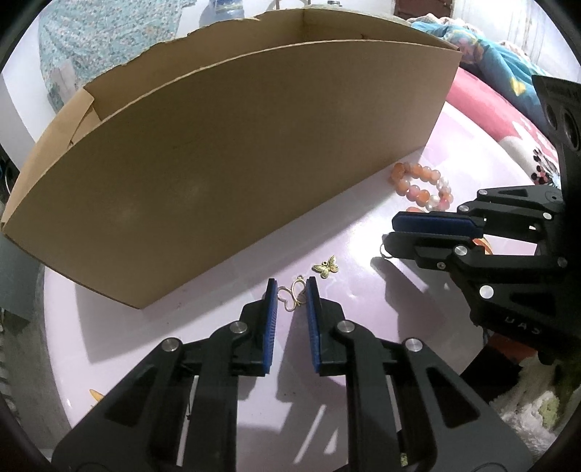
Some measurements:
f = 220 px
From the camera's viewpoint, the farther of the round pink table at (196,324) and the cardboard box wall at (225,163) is the round pink table.
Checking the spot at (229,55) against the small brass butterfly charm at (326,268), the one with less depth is the small brass butterfly charm at (326,268).
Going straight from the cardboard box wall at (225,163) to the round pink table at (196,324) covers 9.7 cm.
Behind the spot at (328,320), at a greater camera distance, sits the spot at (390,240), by 3.8 cm.
